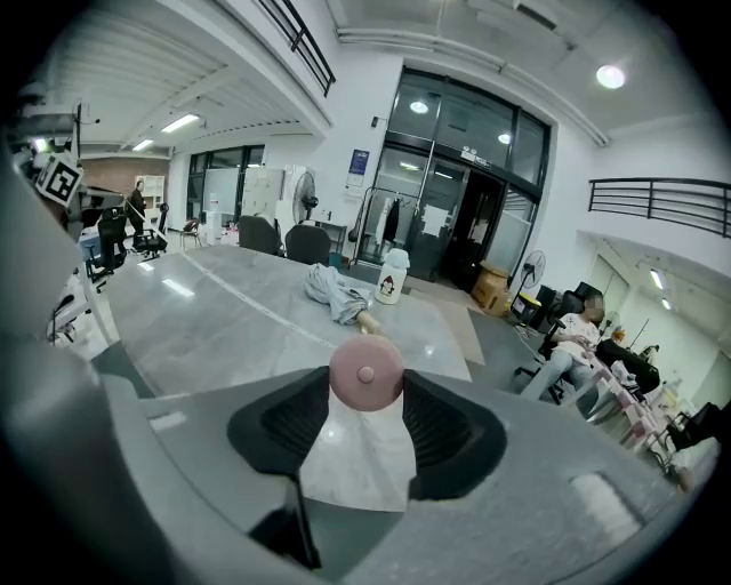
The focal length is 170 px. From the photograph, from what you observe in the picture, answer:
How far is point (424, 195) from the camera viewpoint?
9.618ft

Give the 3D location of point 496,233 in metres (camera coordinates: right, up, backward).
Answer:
(2.668, 1.062, -2.954)

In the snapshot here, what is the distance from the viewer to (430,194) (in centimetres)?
292.0

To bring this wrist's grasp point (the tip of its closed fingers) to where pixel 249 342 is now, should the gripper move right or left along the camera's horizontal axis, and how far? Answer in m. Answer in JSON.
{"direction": "left", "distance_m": 0.219}

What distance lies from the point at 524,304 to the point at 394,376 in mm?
3610

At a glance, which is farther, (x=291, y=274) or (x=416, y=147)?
(x=416, y=147)

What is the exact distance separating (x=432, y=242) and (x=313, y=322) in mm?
3319

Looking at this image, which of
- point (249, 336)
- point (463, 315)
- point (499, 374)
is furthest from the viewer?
point (463, 315)

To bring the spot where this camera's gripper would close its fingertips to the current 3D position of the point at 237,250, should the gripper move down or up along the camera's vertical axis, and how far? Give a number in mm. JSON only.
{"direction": "up", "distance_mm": 224}

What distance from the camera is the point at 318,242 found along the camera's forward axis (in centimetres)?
150.9

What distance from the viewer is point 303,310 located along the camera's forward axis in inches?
17.17

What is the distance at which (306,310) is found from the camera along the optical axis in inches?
17.30

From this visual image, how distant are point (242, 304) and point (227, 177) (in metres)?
5.00

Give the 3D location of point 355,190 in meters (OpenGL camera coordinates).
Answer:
(-0.174, 1.685, -2.818)

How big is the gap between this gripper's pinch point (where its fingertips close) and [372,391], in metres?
0.02

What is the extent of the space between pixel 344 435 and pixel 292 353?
0.567 ft

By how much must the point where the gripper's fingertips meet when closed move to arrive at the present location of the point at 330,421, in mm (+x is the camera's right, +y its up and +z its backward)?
(-42, -137, -96)

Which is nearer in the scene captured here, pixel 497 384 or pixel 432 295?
pixel 497 384

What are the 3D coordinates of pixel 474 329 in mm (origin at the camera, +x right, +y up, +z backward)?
(1470, -595, -2067)

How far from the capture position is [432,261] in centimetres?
338.2

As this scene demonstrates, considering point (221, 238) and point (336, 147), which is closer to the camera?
point (336, 147)

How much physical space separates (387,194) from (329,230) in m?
1.26

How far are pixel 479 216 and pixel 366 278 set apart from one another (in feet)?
9.53

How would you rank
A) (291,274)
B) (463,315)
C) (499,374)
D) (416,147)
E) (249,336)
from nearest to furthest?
(249,336) → (291,274) → (499,374) → (463,315) → (416,147)

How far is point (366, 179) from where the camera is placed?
2736 mm

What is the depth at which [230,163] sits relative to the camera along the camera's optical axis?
3.10 m

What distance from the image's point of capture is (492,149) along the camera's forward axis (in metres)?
2.39
